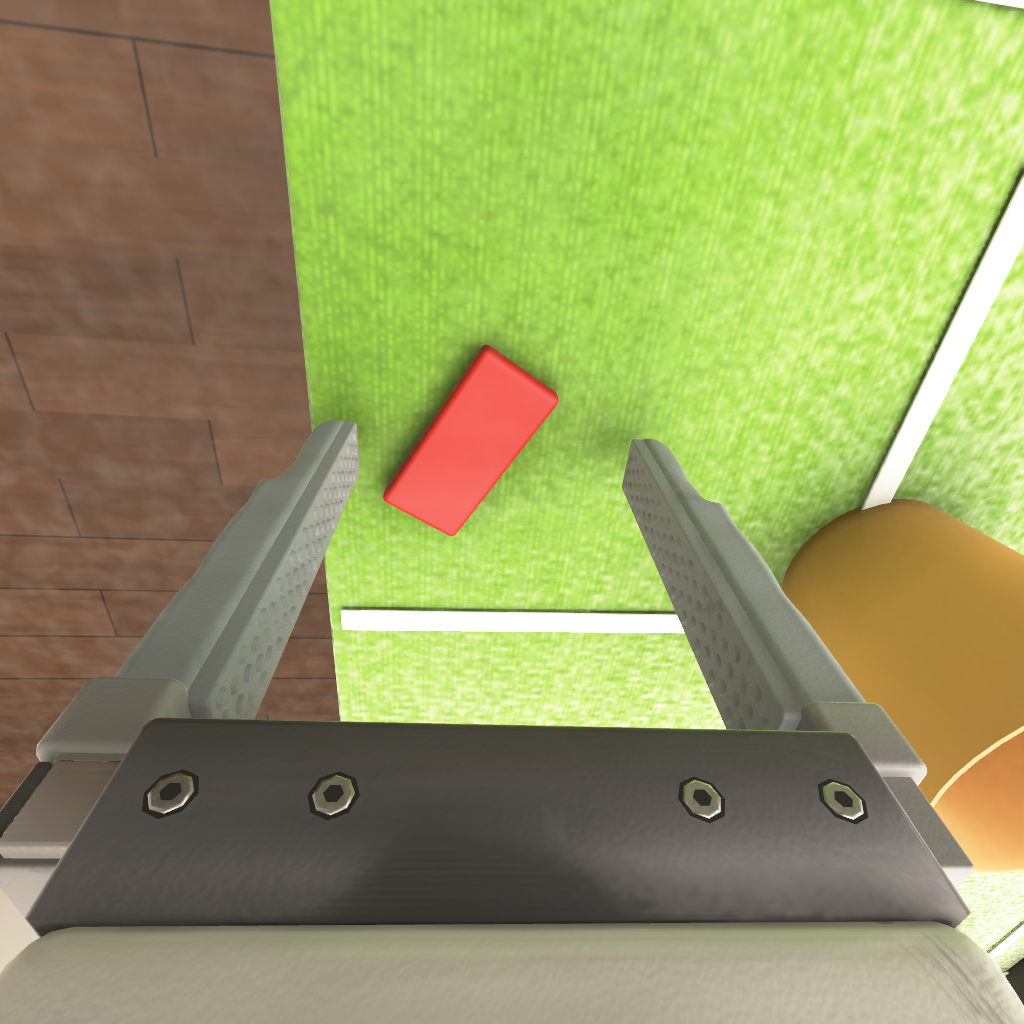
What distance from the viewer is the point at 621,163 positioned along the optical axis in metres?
0.14

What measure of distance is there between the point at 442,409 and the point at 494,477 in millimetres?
27

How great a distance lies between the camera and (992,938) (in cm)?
44.0

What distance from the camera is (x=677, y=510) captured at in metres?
0.13

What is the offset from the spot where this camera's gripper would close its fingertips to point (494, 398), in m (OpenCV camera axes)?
(0.000, -0.017, -0.004)

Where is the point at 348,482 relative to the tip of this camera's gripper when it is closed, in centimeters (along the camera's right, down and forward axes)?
(-4.0, 0.9, -1.4)

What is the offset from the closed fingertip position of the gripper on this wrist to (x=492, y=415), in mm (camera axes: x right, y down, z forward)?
(-1, -12, -1)

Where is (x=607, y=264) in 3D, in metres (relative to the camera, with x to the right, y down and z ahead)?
(0.027, -0.069, 0.155)

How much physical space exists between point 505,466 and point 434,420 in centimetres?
2.6

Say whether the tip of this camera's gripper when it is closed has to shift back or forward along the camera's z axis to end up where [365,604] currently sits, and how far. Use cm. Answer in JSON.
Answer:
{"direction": "forward", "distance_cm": 4.3}

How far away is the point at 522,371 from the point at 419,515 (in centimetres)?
5.8

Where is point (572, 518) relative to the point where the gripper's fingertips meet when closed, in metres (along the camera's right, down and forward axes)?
(0.027, 0.019, 0.031)

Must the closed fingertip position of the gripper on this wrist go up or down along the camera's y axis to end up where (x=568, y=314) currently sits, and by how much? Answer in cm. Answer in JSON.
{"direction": "up", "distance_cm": 4.0}

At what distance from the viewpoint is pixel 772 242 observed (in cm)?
15.5

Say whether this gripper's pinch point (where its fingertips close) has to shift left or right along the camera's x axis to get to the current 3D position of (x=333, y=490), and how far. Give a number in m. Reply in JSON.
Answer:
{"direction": "left", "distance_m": 0.038}

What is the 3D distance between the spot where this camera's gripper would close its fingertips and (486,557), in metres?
0.05

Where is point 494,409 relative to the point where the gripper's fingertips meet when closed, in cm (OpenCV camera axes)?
(0.0, -1.4, -0.2)

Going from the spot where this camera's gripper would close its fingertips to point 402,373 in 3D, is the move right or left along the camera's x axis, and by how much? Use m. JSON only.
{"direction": "left", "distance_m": 0.028}

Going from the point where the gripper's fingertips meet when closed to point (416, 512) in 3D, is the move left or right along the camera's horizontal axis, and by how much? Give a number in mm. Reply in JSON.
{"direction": "left", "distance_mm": 26}

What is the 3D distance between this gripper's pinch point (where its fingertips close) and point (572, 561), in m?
0.06
